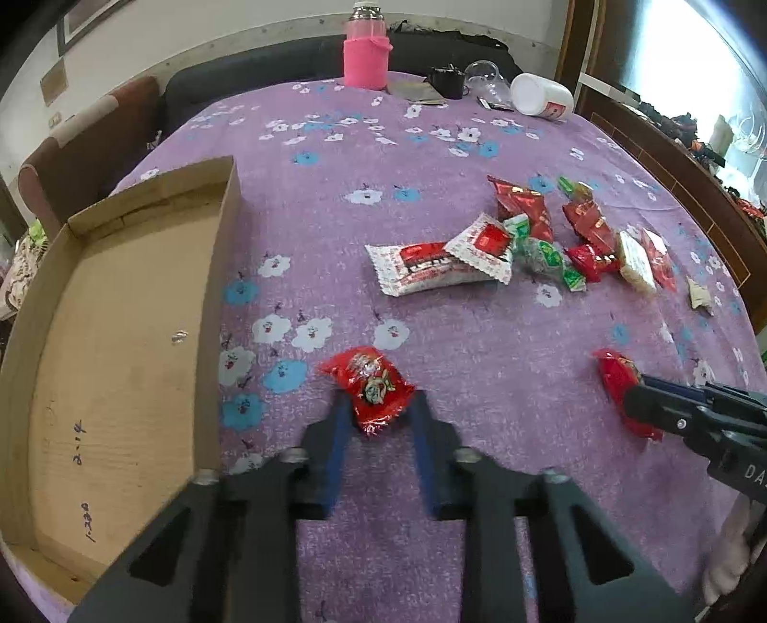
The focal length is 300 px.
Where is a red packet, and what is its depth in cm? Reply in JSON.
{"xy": [360, 371], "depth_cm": 12.0}
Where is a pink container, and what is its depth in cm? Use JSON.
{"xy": [371, 70], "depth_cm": 36.5}
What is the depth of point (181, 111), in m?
0.899
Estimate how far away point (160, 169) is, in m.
0.253
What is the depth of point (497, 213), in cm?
18.7
